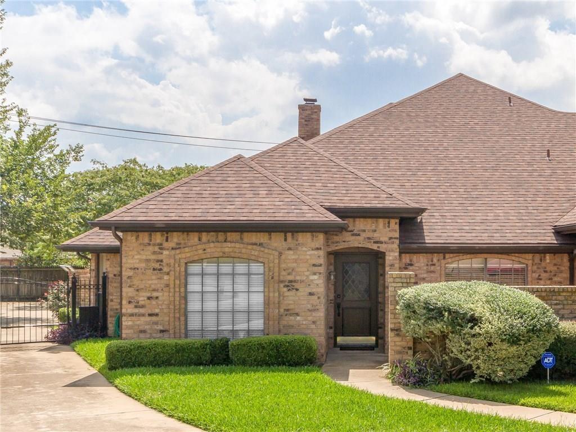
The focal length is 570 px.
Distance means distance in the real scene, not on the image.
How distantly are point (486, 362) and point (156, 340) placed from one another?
19.5 feet

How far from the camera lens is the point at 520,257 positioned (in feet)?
46.3

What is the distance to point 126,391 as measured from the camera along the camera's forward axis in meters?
9.19

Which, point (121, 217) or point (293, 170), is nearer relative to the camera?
point (121, 217)

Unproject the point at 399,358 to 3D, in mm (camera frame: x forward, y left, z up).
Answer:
(10445, -2030, -2593)

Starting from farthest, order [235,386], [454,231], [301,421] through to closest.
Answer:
[454,231]
[235,386]
[301,421]

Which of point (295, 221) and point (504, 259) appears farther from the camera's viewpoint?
point (504, 259)

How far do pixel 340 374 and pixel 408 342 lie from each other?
1.40 meters

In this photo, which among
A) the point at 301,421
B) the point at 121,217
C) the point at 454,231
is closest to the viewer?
the point at 301,421

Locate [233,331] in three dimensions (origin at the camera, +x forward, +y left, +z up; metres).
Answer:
(11.82, 1.13, -2.37)

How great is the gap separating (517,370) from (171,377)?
224 inches

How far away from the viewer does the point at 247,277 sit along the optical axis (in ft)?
38.8

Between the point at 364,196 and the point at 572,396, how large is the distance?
20.1ft

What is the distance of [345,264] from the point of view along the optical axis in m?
14.1

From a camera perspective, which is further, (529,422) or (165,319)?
(165,319)

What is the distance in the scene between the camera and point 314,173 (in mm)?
14219

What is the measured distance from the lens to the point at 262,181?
1277 cm

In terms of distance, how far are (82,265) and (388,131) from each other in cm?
2454

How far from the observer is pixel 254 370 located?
10.3 meters

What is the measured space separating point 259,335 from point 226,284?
4.04 ft

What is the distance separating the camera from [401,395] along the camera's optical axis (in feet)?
29.7

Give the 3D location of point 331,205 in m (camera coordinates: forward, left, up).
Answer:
(12.91, -0.97, 0.23)

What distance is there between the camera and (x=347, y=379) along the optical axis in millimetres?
10266
